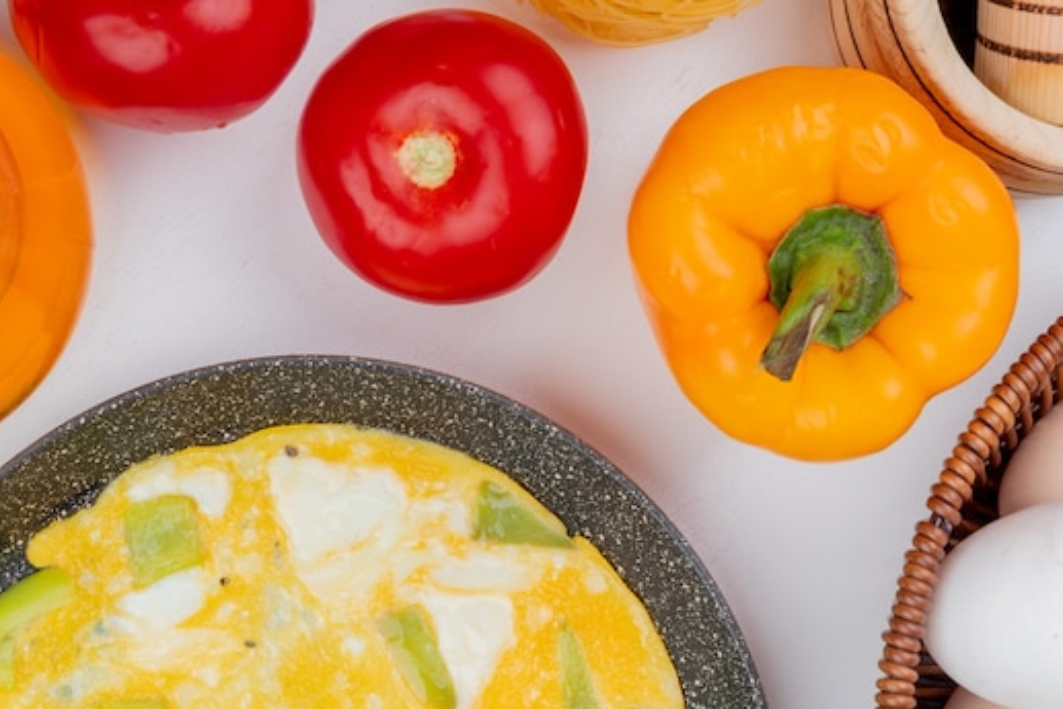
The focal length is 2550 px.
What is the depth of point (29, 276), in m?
0.532
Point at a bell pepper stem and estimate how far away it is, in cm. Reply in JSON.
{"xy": [829, 284], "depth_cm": 53.0}
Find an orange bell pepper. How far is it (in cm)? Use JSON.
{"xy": [821, 257], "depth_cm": 53.8}
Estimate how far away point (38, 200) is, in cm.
53.7
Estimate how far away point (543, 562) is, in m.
0.593
